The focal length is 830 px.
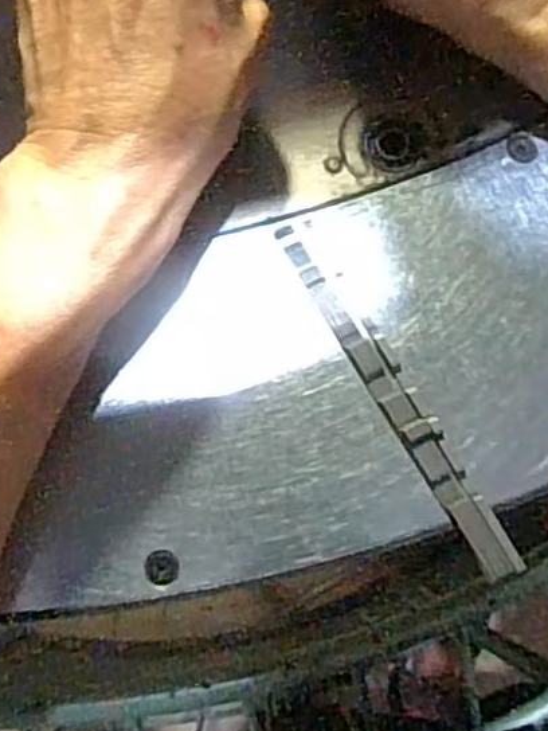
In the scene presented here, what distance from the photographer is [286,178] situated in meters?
0.306

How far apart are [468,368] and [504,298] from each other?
0.096 ft

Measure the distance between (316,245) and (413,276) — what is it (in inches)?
1.44

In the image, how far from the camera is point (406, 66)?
0.313 m

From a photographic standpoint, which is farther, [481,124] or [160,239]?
[481,124]

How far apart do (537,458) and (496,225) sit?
84 millimetres

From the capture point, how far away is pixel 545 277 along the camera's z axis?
305 millimetres

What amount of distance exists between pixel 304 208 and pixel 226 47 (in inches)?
3.24

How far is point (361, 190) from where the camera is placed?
1.004ft

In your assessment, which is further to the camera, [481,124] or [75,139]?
[481,124]

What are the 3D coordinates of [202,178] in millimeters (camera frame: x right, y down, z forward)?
(-22, -58, 244)

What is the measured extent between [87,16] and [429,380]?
16.6 centimetres

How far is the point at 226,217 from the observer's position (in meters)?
0.303

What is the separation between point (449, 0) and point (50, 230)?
150 mm

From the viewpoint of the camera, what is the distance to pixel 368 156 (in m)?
0.309

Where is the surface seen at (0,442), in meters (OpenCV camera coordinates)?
(-0.079, 0.020, 0.239)

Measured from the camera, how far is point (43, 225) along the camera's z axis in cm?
23.0

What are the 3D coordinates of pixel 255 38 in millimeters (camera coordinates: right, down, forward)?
(-6, -104, 248)

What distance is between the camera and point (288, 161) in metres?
0.307

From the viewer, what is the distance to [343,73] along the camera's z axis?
12.29 inches

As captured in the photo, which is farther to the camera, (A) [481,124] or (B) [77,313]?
(A) [481,124]
